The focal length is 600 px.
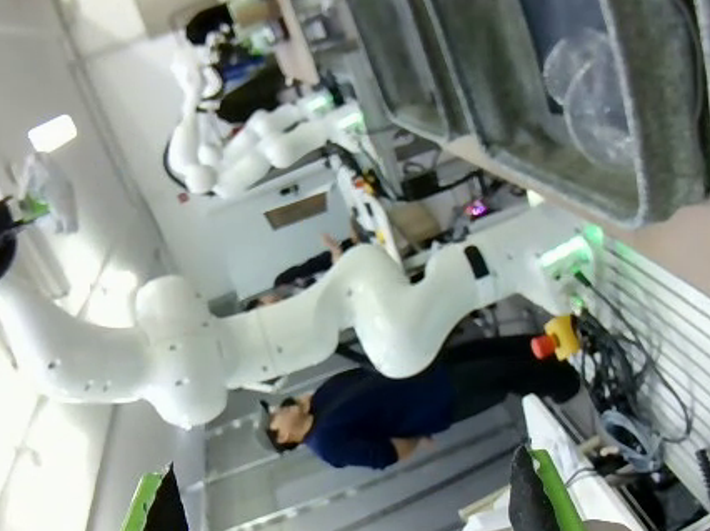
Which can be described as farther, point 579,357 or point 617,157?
point 579,357

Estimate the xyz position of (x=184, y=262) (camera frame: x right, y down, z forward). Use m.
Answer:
(-1.770, -0.049, 6.149)

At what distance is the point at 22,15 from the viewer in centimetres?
436.1

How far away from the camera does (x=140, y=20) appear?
5536mm

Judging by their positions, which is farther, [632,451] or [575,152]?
[632,451]

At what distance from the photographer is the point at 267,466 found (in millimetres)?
4228

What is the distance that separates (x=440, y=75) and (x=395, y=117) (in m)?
0.259

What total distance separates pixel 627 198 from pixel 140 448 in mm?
3636

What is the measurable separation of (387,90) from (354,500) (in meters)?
3.565

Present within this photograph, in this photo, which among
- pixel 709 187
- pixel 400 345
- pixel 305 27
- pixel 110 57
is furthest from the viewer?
pixel 110 57

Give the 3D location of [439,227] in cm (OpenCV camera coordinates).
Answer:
(39.2, -18.1, 281.4)

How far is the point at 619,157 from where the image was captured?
1.568 ft

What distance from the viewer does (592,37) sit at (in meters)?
0.414

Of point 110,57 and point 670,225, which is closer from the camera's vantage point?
point 670,225

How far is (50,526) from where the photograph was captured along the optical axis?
2265mm

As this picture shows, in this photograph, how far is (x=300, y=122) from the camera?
2.492 meters

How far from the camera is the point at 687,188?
1.192ft

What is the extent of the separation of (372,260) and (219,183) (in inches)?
60.70

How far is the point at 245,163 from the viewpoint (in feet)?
7.680

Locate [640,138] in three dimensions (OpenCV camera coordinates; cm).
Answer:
(17.5, -8.0, 34.1)

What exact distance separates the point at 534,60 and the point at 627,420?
0.662m

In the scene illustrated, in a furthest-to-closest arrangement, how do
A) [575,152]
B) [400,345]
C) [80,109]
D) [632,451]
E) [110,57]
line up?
[110,57] → [80,109] → [632,451] → [400,345] → [575,152]

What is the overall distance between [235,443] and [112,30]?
422.3 centimetres
